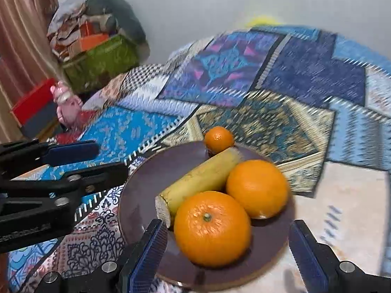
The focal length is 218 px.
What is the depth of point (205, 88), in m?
0.417
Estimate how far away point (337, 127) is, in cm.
30.8
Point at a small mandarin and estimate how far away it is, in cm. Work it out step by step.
Pixel: (218, 139)
Edge pixels: (206, 145), (230, 133)
Apparent size = √((230 - 206)² + (145 - 133)²) = 27 px
Real size ≈ 3.4 cm
Distance from the camera = focal length × real size / apparent size = 218 × 3.4 / 27 = 27.5 cm
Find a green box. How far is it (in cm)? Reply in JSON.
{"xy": [99, 61], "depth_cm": 111.6}
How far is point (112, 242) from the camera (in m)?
0.209
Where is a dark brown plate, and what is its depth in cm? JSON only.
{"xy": [142, 191], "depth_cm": 24.1}
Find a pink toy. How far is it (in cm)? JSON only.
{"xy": [66, 102], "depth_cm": 73.3}
